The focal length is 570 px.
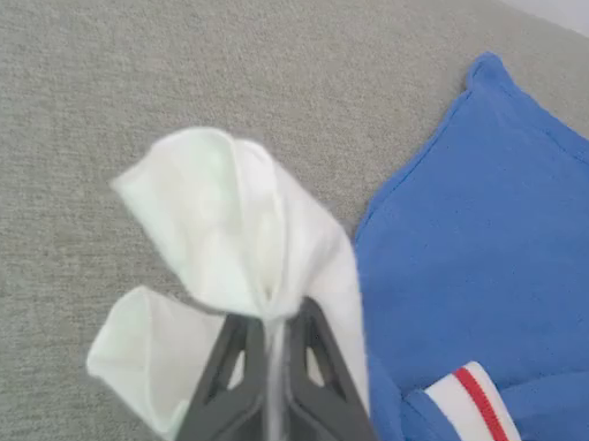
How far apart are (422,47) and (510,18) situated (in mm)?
174

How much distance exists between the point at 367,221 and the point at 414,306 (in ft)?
0.131

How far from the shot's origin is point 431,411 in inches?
6.89

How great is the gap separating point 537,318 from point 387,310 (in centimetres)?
9.0

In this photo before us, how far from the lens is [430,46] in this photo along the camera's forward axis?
36.5cm

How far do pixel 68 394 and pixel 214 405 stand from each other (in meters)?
0.098

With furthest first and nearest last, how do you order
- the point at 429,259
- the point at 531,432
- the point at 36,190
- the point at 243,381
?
the point at 429,259
the point at 531,432
the point at 36,190
the point at 243,381

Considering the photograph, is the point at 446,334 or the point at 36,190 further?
the point at 446,334

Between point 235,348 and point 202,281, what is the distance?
12 mm

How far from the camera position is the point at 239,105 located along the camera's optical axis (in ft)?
0.793

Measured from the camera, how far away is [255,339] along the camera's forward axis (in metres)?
0.087

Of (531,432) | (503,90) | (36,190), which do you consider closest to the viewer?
(36,190)

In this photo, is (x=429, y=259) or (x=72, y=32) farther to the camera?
(x=429, y=259)

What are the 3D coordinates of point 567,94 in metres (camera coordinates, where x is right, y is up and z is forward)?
(0.211, 0.098, 0.441)

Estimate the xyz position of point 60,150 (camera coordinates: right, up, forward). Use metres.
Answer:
(-0.078, 0.023, 0.190)

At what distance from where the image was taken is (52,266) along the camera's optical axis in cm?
16.9

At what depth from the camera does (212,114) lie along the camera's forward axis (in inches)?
9.11

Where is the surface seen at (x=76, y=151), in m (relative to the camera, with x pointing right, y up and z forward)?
(-0.074, 0.023, 0.193)

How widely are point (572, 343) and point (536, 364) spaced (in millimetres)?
31

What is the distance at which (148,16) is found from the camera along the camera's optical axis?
0.248m

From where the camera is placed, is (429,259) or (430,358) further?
(429,259)

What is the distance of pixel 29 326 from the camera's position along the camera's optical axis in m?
0.159

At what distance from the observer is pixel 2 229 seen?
16.8cm
